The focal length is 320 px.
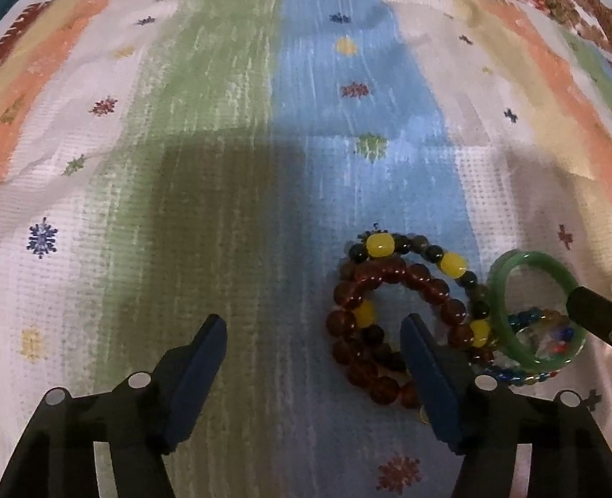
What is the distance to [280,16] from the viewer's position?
22.8cm

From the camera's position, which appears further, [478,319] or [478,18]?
[478,18]

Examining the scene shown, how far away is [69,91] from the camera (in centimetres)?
18.2

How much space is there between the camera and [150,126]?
172mm

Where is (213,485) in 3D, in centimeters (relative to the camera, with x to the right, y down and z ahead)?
(-4.1, 10.3, 10.4)

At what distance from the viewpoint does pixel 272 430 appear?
0.390 feet

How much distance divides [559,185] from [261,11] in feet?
0.98

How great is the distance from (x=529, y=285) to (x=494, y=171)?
0.08m

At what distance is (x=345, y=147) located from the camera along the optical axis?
17.3cm

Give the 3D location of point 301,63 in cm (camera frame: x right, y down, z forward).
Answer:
(-0.4, -13.6, 20.3)

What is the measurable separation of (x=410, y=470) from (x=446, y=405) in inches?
3.01

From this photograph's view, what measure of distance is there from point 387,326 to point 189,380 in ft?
0.31

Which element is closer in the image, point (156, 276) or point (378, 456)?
point (378, 456)

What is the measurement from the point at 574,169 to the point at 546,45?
0.29 meters

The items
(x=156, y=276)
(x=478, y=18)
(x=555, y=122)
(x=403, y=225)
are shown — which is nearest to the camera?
(x=156, y=276)

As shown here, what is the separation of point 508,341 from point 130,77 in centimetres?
30.5

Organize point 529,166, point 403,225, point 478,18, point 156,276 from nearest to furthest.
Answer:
point 156,276
point 403,225
point 529,166
point 478,18

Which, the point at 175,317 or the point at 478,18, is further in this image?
the point at 478,18

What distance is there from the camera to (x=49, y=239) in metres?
0.13

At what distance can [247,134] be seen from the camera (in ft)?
0.57

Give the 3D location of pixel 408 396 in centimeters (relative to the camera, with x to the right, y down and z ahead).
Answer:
(4.6, 6.7, 12.5)

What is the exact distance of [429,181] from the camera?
0.560 ft

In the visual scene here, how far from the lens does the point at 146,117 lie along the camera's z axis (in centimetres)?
17.5
